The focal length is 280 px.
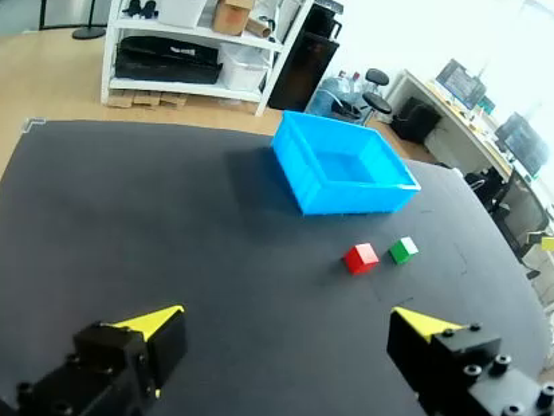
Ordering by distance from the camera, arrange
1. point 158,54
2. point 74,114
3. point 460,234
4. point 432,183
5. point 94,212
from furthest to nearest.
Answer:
point 158,54, point 74,114, point 432,183, point 460,234, point 94,212

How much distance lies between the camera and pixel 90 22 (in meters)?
1.899

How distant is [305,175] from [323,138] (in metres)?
0.149

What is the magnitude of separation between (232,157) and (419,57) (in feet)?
9.410

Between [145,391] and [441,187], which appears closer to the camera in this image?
[145,391]

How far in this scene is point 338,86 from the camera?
2.138 m

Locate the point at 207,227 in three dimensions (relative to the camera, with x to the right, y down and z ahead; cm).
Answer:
(-8.3, 2.3, 32.8)

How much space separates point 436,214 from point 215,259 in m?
0.514

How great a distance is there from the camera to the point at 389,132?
111.16 inches

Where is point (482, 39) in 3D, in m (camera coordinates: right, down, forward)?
(2.453, -2.050, 2.272)

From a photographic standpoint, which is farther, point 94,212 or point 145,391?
point 94,212

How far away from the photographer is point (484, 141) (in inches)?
79.52

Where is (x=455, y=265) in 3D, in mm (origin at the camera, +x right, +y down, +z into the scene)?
(354, 114, 474)

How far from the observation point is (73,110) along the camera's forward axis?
131.4cm

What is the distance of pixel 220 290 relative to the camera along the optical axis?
0.282 metres

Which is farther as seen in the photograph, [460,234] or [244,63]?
[244,63]

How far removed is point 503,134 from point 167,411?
3074 mm

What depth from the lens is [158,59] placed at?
147.2 cm

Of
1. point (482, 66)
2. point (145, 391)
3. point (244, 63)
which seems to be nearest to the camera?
point (145, 391)

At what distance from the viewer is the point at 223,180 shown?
0.390m

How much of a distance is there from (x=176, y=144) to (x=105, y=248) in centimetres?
20.5

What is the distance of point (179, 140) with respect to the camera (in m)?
0.411

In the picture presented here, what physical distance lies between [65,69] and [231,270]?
2.309 metres
